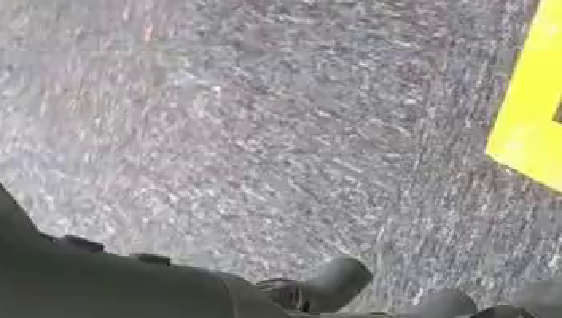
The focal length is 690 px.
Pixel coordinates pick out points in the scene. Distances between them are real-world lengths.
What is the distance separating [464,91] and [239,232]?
0.379 meters

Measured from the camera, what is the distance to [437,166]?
0.712 meters

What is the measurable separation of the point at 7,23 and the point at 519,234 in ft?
3.939

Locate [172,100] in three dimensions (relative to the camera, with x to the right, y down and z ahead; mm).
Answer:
(-150, -83, 1080)

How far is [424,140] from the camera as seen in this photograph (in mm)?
728

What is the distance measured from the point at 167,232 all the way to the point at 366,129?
397mm

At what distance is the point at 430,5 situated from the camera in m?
0.741

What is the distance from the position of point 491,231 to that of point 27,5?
1.097 meters

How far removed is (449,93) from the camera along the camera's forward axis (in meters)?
0.710

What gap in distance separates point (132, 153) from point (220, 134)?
0.210m

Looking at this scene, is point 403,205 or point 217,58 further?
point 217,58

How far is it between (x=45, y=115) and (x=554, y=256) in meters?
1.022

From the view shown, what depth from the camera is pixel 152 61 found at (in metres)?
1.128

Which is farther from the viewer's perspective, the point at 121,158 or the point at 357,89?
the point at 121,158

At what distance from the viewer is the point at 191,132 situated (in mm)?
1038

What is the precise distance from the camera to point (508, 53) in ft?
2.171

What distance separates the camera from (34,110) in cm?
139.8

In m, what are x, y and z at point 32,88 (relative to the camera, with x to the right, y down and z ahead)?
(-0.441, -0.126, 1.406)

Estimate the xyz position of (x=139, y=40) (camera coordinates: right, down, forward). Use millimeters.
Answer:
(-210, -182, 1162)

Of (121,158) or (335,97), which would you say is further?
(121,158)

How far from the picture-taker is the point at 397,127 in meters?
0.757
